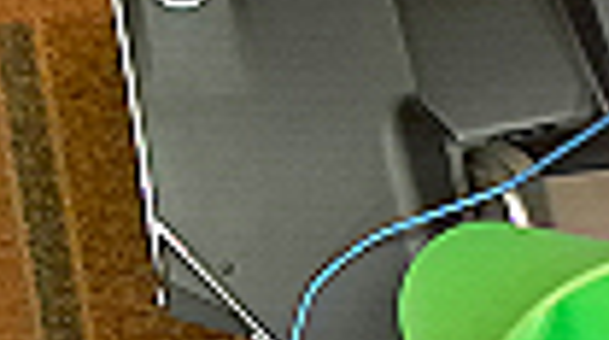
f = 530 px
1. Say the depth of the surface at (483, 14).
Roughly 48.4 cm.
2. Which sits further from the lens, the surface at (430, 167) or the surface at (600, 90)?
The surface at (600, 90).
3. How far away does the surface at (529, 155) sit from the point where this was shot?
Roughly 37.8 cm.
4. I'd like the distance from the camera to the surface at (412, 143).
Roughly 41.1 cm.
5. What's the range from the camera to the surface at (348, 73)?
Roughly 42.2 cm.
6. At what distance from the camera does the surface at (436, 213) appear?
Roughly 37.4 cm.
